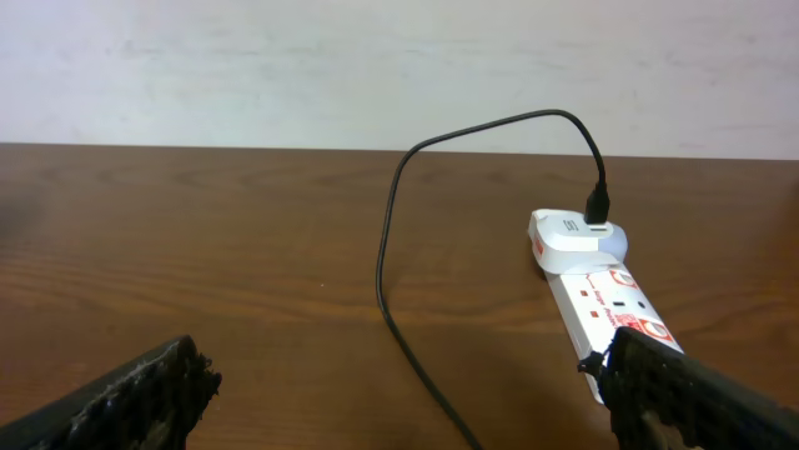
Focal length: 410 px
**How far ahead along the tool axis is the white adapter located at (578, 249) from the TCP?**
Approximately 20.9 centimeters.

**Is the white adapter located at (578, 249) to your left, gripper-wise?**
No.

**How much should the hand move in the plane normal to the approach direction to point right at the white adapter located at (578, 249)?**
Right: 14.2 centimeters / down: 7.9 centimeters.

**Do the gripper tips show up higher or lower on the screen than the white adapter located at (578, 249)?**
Lower.

